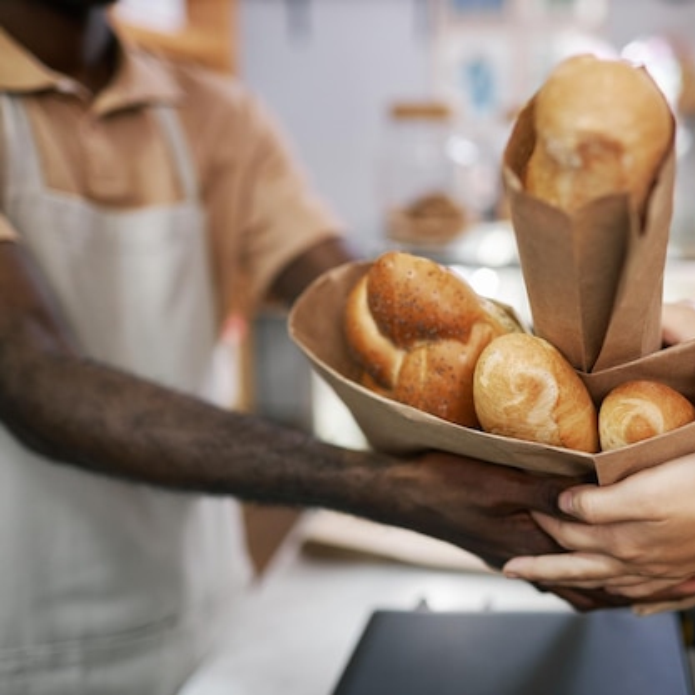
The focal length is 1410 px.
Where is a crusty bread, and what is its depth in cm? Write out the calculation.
Pixel: (420, 334)
Opposite edges: (372, 264), (477, 425)
Apparent size = sqrt((477 - 372)^2 + (425 - 264)^2) = 192 px
Actual size ≈ 12.4 cm
Distance = focal length * actual size / apparent size = 1410 * 12.4 / 192 = 91.1 cm
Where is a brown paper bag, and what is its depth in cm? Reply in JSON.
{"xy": [507, 450], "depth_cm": 87.4}
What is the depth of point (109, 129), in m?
1.338
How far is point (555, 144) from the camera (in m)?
0.790
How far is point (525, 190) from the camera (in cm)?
81.8
